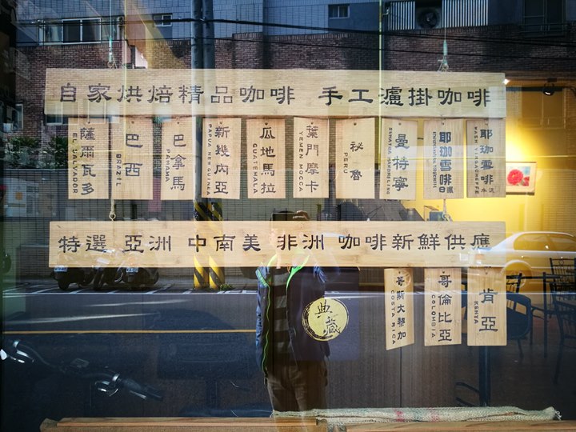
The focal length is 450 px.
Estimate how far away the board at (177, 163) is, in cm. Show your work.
Opposite edges: (178, 117), (177, 200)
Real span ~ 22.9 cm
Span in the image = sqrt((178 - 177)**2 + (200 - 117)**2) = 83 px
Depth = focal length * real span / span in the image = 450 * 22.9 / 83 = 124.2 cm
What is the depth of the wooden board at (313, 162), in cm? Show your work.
Opposite edges: (311, 118), (311, 198)
Real span ~ 22.4 cm
Span in the image = 198 - 118 = 80 px
Depth = focal length * real span / span in the image = 450 * 22.4 / 80 = 126.0 cm
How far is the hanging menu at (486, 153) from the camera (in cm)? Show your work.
Opposite edges: (487, 119), (486, 197)
Real span ~ 22.0 cm
Span in the image = sqrt((487 - 486)**2 + (197 - 119)**2) = 78 px
Depth = focal length * real span / span in the image = 450 * 22.0 / 78 = 126.9 cm
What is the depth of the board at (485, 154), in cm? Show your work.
Opposite edges: (487, 119), (486, 197)
Real span ~ 22.0 cm
Span in the image = sqrt((487 - 486)**2 + (197 - 119)**2) = 78 px
Depth = focal length * real span / span in the image = 450 * 22.0 / 78 = 126.9 cm
